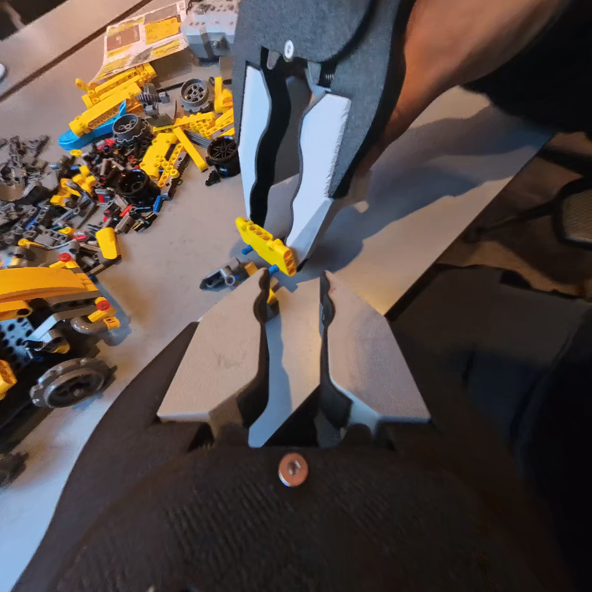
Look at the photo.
- camera proximity the bare forearm at (448, 77) vs the printed yellow booklet at (143, 34): The bare forearm
- depth at the point at (272, 412): 0.164 metres
- camera depth of the point at (414, 383): 0.072 metres
- depth at the point at (364, 427): 0.060 metres
- the point at (392, 6) observed depth: 0.083 metres
- estimated depth of the point at (134, 141): 0.267 metres
